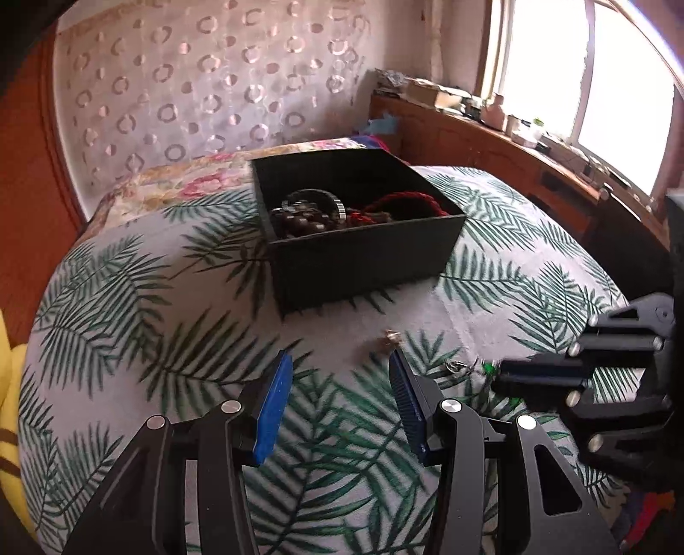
whether the point at (324, 358) is farther from the viewer than the point at (507, 112)
Return a boolean. False
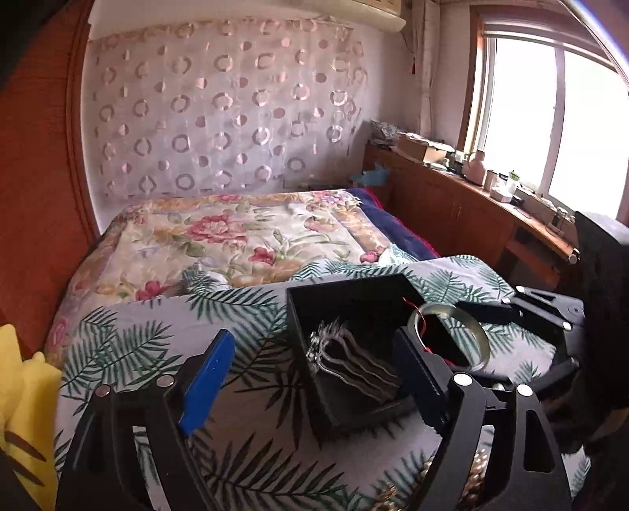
whether the point at (417, 141) is farther from the viewer than the point at (367, 175)
Return a boolean. False
